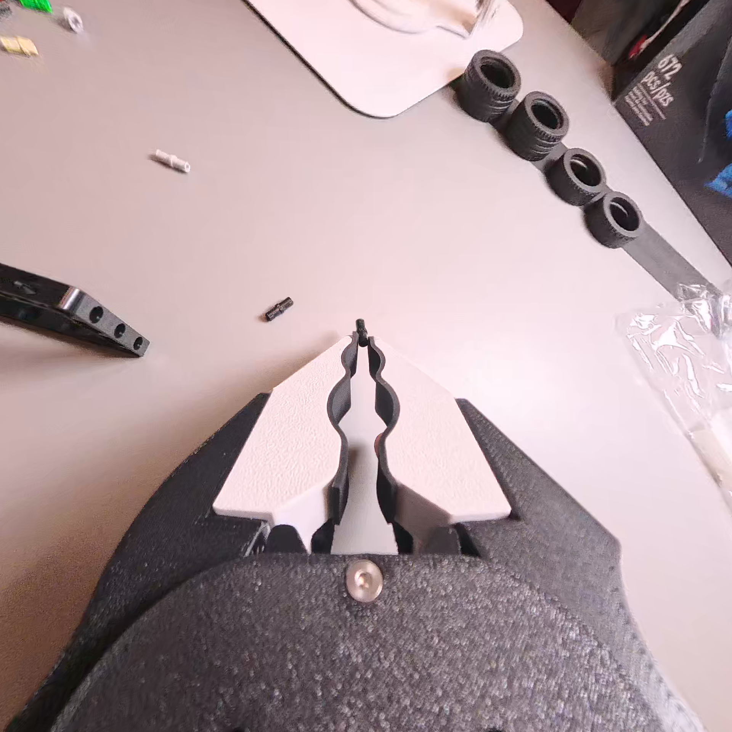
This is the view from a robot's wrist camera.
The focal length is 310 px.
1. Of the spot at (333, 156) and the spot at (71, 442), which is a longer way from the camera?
spot at (333, 156)
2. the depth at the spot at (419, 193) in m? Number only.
0.210
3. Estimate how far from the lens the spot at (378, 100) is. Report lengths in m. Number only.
0.216
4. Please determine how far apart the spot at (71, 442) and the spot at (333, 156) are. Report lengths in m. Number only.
0.209
